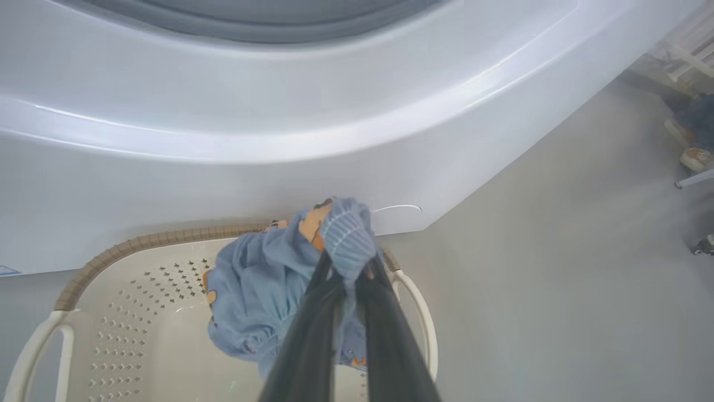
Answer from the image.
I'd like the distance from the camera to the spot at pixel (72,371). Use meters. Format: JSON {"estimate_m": 0.189}
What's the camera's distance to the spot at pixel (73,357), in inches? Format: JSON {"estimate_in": 7.6}
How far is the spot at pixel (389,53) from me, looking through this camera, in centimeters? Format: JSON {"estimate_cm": 16.9}
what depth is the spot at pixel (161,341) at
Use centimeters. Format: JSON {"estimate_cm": 28.9}
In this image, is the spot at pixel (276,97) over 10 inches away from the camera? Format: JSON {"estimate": false}
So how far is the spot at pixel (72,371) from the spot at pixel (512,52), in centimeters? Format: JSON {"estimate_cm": 39.5}
